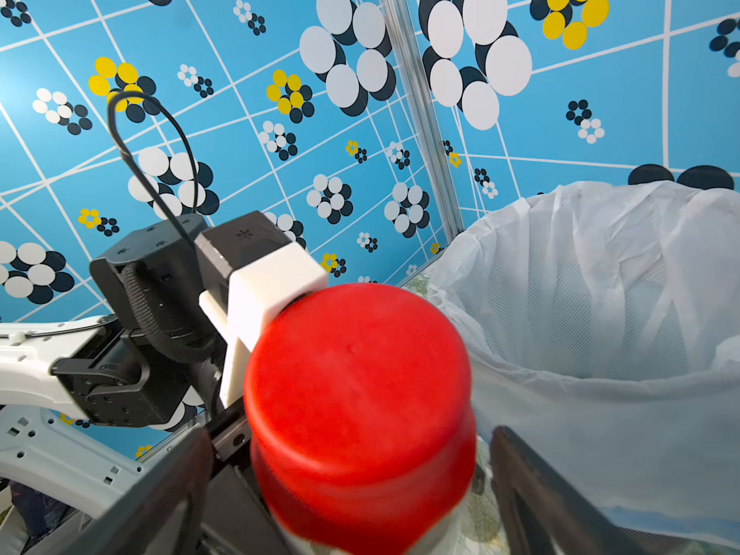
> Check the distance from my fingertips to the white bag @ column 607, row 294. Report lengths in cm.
38.4 centimetres.
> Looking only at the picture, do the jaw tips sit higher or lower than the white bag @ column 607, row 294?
Lower.
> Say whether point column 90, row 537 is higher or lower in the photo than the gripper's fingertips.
Lower.
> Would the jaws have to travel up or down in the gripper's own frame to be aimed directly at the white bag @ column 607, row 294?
Down.
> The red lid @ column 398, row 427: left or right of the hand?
Right.
